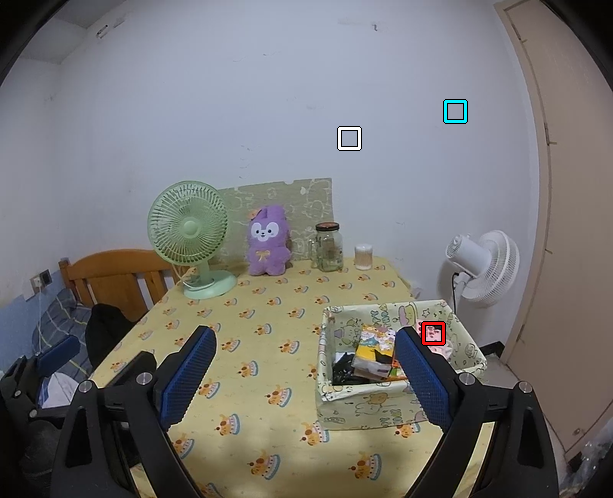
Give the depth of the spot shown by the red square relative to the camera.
10.3 inches
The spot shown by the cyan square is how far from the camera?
24.6 inches
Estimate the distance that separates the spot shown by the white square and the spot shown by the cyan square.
18.5 inches
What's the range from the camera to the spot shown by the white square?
27.2 inches
